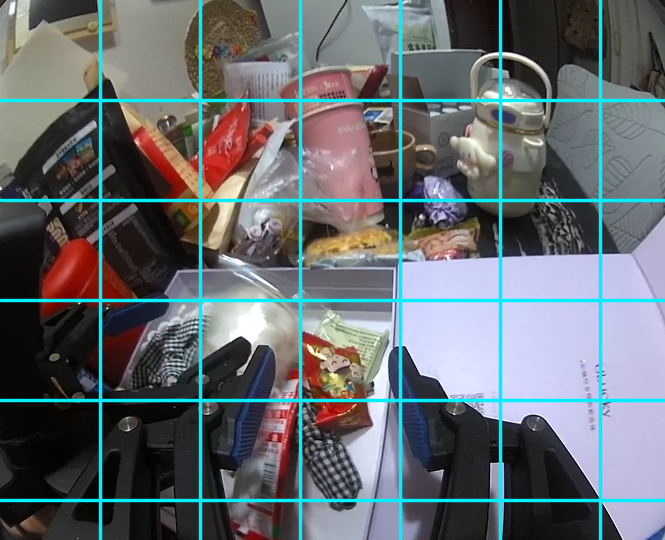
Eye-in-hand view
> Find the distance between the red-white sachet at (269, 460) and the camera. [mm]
154 millimeters
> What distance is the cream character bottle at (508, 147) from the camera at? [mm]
230 millimeters
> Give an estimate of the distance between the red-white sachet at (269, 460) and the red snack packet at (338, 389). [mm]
70 millimeters
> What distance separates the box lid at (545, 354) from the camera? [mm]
126 millimeters
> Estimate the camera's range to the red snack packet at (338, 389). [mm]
167 millimeters
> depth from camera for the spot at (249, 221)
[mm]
275 millimeters
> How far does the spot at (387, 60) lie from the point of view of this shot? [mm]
333 millimeters
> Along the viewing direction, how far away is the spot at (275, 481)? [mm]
142 millimeters
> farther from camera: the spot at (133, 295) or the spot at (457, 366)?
the spot at (133, 295)
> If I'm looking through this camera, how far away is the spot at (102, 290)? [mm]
193 millimeters
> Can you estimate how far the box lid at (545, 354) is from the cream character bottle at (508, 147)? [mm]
211 millimeters
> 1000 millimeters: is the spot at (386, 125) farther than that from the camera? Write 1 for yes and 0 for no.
0
